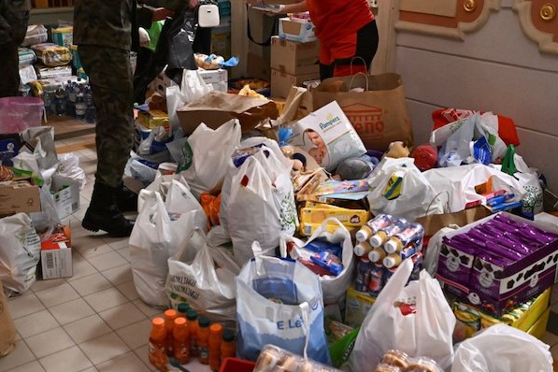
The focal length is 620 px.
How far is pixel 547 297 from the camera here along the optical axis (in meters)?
2.44

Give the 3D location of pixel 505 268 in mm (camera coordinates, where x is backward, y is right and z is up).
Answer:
(-2116, 735, -269)

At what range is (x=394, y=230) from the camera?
88.5 inches

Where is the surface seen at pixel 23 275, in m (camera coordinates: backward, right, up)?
(-2.53, -1.08, -0.38)

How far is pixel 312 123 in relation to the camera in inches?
117

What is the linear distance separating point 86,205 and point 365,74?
1.70m

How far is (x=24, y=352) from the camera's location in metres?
2.20

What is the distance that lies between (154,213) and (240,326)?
761mm

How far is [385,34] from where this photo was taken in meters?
3.86

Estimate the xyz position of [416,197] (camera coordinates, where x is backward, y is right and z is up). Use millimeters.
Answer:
(-2515, 539, -45)

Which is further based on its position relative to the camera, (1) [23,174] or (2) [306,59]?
(2) [306,59]

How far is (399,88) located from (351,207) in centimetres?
80

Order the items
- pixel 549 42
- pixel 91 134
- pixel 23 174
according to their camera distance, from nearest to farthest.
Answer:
pixel 23 174 < pixel 549 42 < pixel 91 134

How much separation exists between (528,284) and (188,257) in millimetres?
1236

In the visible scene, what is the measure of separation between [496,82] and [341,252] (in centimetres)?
165

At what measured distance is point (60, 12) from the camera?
5.17 m

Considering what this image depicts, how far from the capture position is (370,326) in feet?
6.52

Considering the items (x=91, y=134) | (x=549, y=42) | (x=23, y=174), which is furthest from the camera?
(x=91, y=134)

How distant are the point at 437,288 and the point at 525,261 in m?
0.41

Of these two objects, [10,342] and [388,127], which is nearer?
[10,342]

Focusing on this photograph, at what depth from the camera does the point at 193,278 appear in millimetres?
2252

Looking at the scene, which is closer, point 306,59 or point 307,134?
point 307,134

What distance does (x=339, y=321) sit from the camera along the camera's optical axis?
91.8 inches
